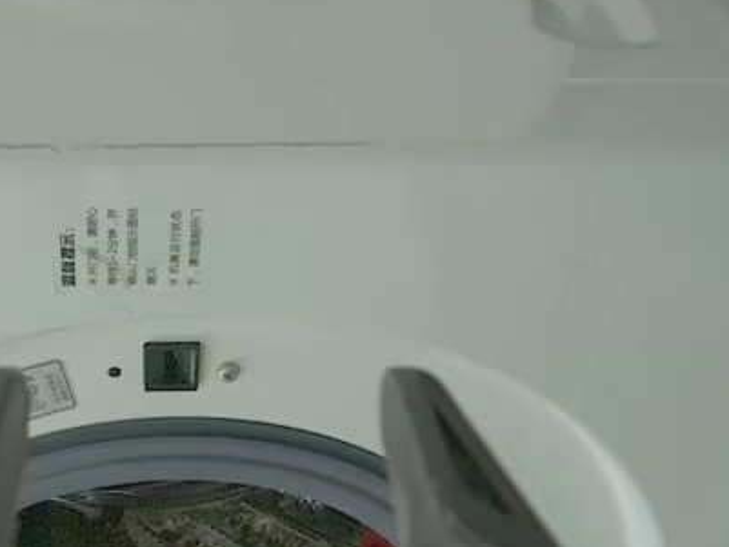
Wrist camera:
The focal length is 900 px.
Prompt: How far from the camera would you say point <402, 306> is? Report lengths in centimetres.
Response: Around 32.7 centimetres.

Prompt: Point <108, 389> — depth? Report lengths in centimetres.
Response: Around 34.3 centimetres.

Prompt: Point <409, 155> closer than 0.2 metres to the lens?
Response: no

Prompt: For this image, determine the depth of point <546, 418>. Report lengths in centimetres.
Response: 38.5 centimetres, roughly.

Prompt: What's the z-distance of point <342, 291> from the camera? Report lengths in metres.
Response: Approximately 0.317 metres.

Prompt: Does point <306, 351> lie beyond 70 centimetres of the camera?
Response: no

